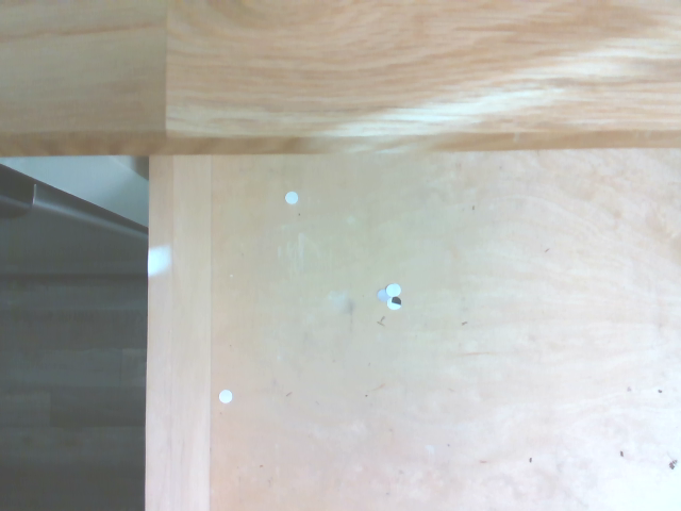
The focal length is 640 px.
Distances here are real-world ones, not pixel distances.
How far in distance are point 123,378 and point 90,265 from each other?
0.672ft

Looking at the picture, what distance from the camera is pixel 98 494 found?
1.116 metres

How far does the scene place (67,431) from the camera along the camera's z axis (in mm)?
1116

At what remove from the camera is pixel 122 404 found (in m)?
1.120

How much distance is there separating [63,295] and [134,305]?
0.405ft

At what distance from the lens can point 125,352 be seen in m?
1.131

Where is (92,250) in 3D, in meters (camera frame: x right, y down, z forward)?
(-0.435, 0.002, 1.131)

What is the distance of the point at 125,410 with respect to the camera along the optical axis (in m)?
1.119

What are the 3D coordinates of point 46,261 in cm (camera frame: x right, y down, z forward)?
(-51.4, 2.1, 113.2)

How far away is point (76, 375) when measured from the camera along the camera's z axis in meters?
1.127

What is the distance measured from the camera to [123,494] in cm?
111.7

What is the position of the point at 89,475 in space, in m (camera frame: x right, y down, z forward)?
(-0.430, 0.386, 1.113)

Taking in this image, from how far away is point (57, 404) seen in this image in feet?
3.679

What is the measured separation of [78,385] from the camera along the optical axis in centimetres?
112.5

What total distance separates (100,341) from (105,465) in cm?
21.1

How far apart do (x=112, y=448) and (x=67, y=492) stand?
0.107 meters
